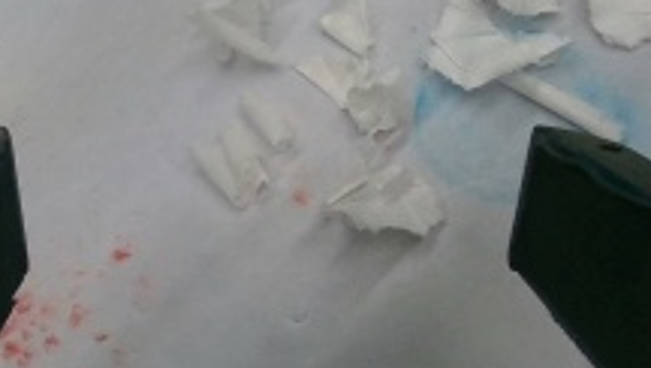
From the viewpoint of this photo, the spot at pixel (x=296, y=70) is 17.6 centimeters away.
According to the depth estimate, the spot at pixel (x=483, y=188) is 14.8 centimeters from the camera.
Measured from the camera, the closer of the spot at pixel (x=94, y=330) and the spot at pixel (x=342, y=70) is the spot at pixel (x=94, y=330).
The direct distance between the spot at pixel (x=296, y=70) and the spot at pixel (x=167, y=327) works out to 7.6 centimeters.
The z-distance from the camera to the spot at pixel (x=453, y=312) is 13.4 centimeters.
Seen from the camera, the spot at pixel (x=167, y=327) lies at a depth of 14.2 centimeters.
